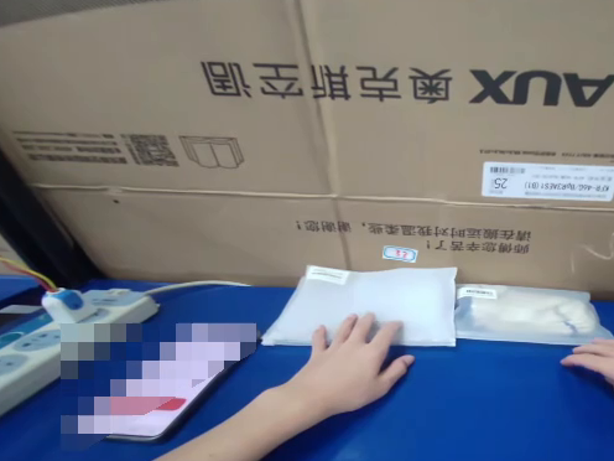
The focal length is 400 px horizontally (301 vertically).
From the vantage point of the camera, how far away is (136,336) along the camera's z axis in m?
0.566

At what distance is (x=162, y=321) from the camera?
1.926ft

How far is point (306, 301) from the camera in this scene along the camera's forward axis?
1.677ft

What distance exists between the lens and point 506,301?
419mm

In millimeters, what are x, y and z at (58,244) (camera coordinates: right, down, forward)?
(-302, 36, 697)

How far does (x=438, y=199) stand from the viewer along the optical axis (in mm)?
449

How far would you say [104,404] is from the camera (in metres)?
0.388

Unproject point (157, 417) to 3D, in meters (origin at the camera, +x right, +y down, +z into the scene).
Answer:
(-0.121, 0.207, 0.373)

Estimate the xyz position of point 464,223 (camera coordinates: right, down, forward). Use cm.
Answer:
(17.8, -1.8, 45.4)

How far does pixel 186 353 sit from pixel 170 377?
0.042 m

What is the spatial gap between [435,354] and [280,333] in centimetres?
17.7

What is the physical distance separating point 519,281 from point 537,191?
16.4 cm

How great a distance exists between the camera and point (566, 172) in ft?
1.228

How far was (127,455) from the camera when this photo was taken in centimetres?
35.2

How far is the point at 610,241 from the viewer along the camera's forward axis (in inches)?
15.46

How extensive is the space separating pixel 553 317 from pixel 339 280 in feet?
0.885
